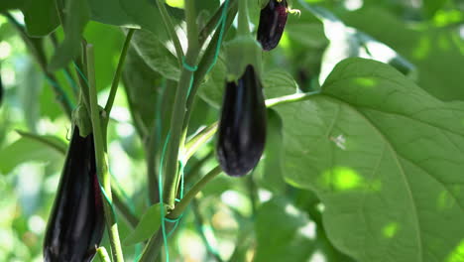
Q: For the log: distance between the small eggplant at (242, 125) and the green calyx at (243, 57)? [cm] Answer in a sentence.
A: The distance is about 7.6 centimeters.
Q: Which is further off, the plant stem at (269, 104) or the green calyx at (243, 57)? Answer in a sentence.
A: I think the plant stem.
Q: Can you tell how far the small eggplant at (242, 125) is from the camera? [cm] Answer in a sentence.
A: Its depth is about 90.9 centimeters.
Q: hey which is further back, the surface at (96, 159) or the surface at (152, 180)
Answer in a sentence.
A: The surface at (152, 180) lies farther out.
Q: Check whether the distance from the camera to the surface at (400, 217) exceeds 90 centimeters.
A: Yes.
